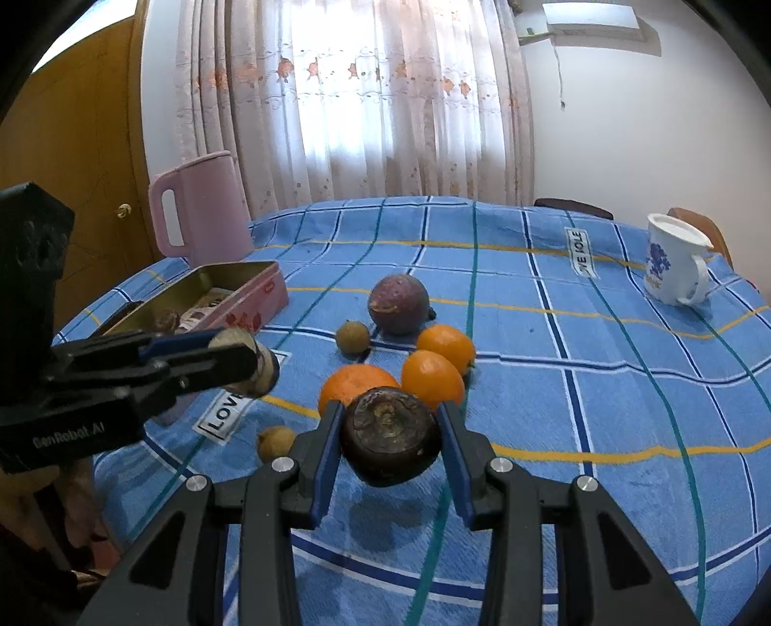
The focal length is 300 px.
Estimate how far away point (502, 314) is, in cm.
25.5
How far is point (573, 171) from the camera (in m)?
1.781
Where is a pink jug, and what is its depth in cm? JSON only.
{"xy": [212, 214], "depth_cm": 42.9}
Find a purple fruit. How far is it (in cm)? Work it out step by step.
Pixel: (397, 305)
Endpoints: (368, 304), (429, 304)
Apparent size = 429 - 368 = 61 px
Actual size ~ 4.7 cm
Depth = focal length * actual size / apparent size = 300 * 4.7 / 61 = 23.1 cm
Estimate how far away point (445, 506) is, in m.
0.120
